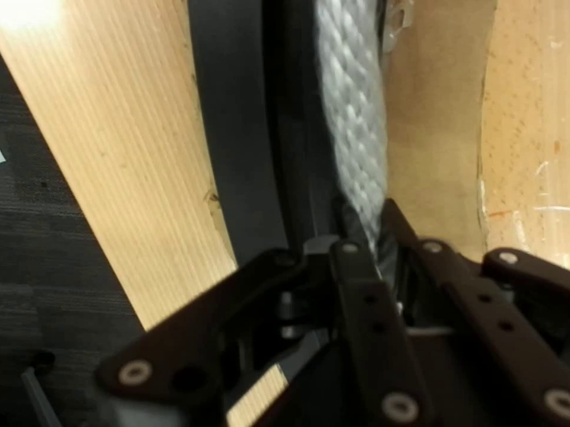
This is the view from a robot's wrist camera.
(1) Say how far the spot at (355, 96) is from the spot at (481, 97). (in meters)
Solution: approx. 0.100 m
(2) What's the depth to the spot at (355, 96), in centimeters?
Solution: approx. 14.2 cm
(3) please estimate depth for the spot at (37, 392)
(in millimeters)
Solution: approx. 1396 mm
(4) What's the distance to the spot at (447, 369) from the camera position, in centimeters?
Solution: approx. 8.7 cm
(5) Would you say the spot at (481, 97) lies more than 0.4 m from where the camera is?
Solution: no
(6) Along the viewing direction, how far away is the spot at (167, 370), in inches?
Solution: approx. 3.3 in
